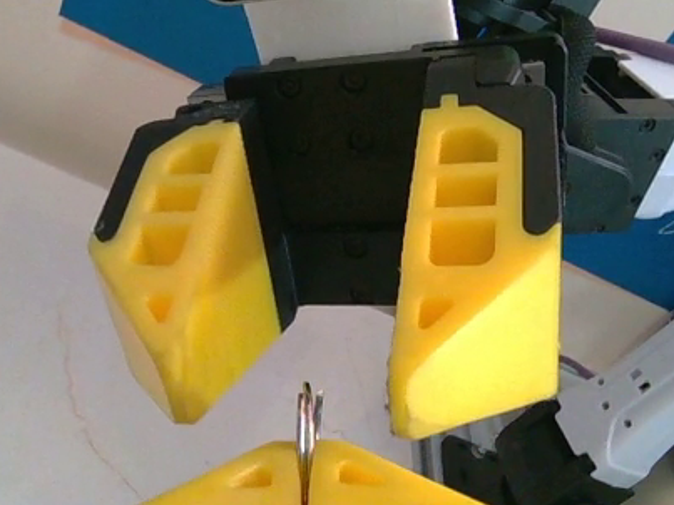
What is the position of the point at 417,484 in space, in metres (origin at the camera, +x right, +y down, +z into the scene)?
(0.009, 0.027, 0.078)

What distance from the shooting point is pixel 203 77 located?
0.672m

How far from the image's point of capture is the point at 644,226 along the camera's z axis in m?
0.748

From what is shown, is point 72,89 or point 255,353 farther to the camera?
point 72,89

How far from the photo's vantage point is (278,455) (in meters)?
0.086

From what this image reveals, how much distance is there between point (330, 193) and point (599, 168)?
0.391 feet

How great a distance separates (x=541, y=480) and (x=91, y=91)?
1.859 ft

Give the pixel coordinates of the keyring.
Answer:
(308, 428)

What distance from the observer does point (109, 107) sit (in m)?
0.695

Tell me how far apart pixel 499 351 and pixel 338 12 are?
9.4 centimetres

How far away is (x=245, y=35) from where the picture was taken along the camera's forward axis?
64.6cm

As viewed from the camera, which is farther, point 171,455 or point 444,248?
point 171,455

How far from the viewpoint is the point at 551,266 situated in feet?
0.348

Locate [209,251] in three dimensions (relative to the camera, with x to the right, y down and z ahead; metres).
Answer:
(-0.024, 0.000, 0.121)

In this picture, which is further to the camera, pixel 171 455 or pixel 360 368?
pixel 360 368

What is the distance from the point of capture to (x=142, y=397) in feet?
1.667

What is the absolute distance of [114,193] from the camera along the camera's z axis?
5.30 inches

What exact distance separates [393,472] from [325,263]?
102 mm
